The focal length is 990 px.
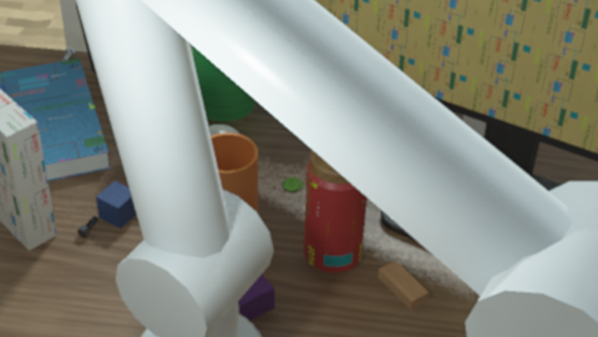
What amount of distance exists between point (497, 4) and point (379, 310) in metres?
0.335

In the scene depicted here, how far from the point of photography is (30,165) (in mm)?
1027

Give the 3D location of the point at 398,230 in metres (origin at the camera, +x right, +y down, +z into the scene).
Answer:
(0.111, 0.069, 1.126)

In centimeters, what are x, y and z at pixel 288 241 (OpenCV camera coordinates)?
(-1.2, 8.1, 111.7)

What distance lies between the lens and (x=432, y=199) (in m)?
0.584

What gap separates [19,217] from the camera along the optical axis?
106.6 centimetres

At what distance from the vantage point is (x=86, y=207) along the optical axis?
1.146 metres

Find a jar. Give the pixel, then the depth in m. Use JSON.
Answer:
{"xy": [333, 219], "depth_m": 1.024}

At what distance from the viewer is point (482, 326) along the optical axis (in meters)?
0.577

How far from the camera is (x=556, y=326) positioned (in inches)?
21.53

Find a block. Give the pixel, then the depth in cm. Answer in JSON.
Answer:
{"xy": [403, 285], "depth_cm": 105.6}

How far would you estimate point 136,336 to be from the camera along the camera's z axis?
3.311ft

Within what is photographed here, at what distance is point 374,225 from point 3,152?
16.58 inches

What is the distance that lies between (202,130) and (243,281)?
0.152 meters

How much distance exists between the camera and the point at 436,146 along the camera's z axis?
587 mm
